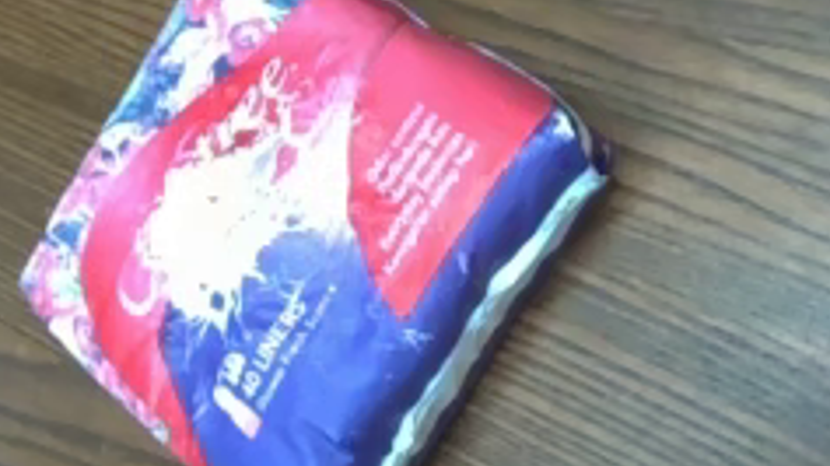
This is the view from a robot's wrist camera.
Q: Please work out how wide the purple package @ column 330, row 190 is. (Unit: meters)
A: 0.123 m.
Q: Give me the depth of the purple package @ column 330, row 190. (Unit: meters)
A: 0.284 m.
